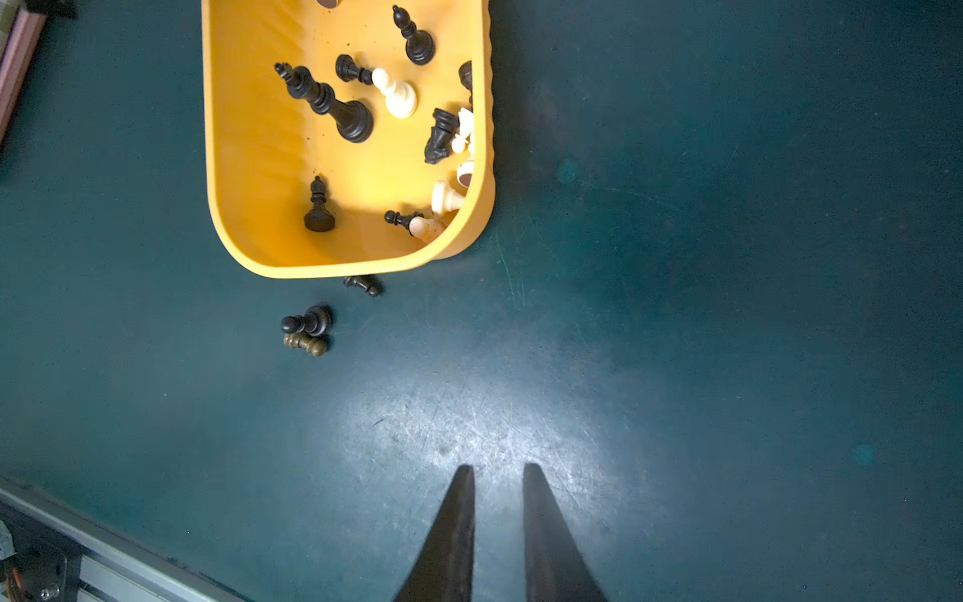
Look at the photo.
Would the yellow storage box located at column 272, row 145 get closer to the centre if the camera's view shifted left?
Yes.
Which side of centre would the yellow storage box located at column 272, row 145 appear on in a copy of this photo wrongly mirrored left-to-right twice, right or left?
Left.
